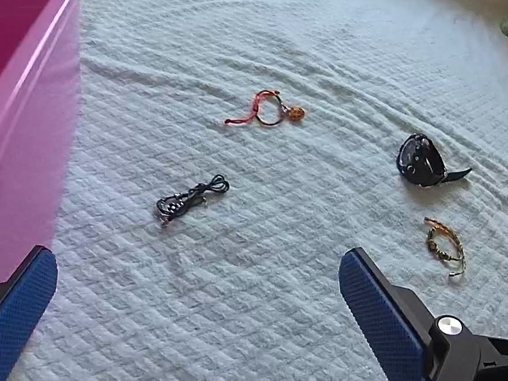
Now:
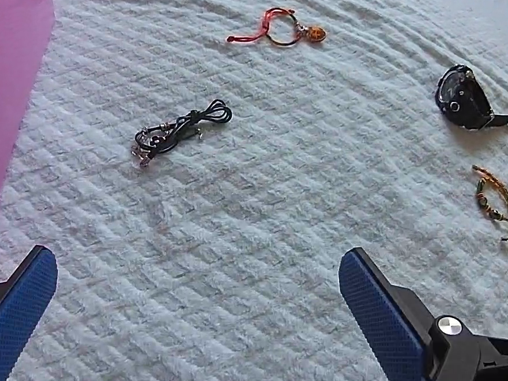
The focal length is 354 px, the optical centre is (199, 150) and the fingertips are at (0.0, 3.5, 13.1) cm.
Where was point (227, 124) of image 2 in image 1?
[226, 193]
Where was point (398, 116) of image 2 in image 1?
[361, 181]
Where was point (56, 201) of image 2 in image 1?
[98, 252]
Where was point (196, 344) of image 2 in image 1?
[207, 354]
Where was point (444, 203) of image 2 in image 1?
[397, 249]
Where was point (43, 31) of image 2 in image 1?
[73, 108]
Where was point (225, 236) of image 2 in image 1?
[226, 278]
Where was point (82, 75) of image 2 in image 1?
[109, 150]
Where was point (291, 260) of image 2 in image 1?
[274, 294]
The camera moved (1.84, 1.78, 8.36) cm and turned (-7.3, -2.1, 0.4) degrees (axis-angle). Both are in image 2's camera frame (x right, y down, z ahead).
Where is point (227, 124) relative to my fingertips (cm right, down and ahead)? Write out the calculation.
Match in image 1: (226, 193)
Lens distortion: small
Without the rotation = (226, 193) rotated by (7.3, 2.1, -0.4) degrees = (239, 148)
Parallax in y = 148 - 124 = 24 px
Pixels from centre = 148 - 150 = -2 px
Depth = (focal length * move down - pixels from centre * move ahead) / parallax = (354 * 1.78 - (-2) * 8.36) / 24 = (630.12 - (-16.72)) / 24 = 646.84 / 24 = 27.0 cm
Right of the camera = (x - centre x) * depth / focal length = (227 - 199) * 27.0 / 354 = 2.1 cm
Down from the camera = (y - centre y) * depth / focal length = (124 - 150) * 27.0 / 354 = -2.0 cm
Offset = (right, down, depth) - fingertips = (2.1, -2.0, 27.0) - (0.0, 3.5, 13.1) = (2.1, -5.5, 13.9) cm
Between the fingers? no
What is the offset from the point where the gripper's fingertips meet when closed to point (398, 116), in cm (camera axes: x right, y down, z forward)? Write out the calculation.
Match in image 1: (361, 181)
Lens distortion: too large to triangulate
Depth ~ 28.8 cm
Right of the camera ~ 18.3 cm
Down from the camera ~ -3.2 cm
Offset = (right, down, depth) - fingertips = (18.3, -3.2, 28.8) - (0.0, 3.5, 13.1) = (18.3, -6.7, 15.7) cm
Between the fingers? no
